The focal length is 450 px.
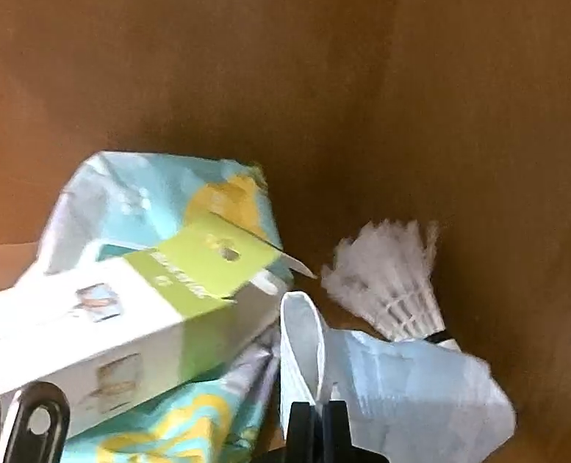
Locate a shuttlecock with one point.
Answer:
[395, 282]

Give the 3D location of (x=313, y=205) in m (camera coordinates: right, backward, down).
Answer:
(0.021, -0.350, -0.021)

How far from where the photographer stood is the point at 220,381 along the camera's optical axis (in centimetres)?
17.0

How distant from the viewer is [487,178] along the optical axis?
212mm

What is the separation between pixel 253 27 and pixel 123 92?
0.093 metres

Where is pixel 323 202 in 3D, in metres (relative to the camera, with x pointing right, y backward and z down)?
(0.029, -0.351, -0.023)

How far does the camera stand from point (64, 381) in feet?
0.399

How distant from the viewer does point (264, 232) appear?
255 millimetres

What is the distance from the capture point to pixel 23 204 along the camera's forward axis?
11.46 inches

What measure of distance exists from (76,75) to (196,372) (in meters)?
0.210

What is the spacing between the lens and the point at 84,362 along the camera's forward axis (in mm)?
125

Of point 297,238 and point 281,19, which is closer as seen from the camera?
point 281,19

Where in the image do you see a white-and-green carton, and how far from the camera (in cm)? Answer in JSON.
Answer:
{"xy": [27, 369], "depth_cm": 11.6}

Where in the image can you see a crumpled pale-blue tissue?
(408, 398)

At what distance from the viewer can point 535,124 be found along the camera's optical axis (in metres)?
0.176

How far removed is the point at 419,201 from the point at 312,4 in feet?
0.487

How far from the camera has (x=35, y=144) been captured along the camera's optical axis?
27.4 centimetres

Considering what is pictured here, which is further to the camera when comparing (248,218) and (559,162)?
(248,218)

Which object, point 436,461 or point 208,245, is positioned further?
point 208,245

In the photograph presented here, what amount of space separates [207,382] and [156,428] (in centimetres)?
2.8
